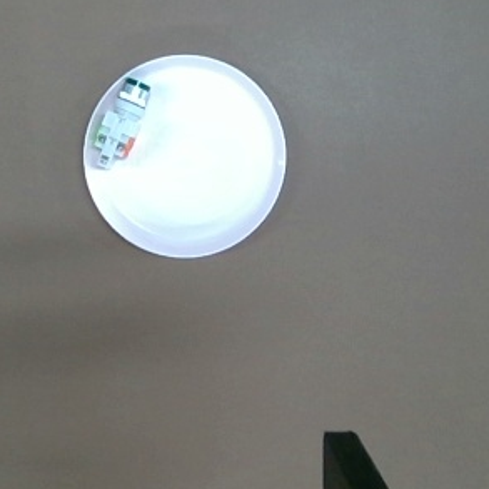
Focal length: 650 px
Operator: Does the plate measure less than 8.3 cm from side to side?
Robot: no
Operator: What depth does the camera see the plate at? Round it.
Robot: 61 cm
